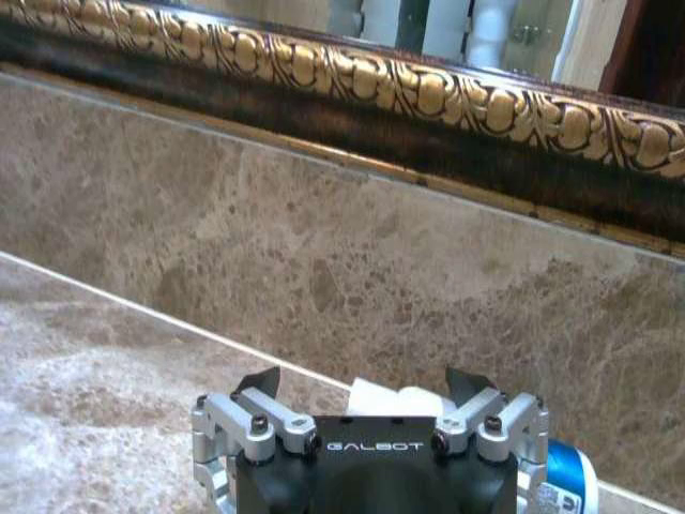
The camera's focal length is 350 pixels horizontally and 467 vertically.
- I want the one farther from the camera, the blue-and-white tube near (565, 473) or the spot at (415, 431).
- the blue-and-white tube near (565, 473)
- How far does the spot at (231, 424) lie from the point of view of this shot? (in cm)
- 12.6 cm
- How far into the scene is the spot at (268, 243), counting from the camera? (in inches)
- 10.3 in
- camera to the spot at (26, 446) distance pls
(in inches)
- 7.2 in
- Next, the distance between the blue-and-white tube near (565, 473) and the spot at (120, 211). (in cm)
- 34.1 cm
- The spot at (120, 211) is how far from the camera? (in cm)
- 28.6 cm
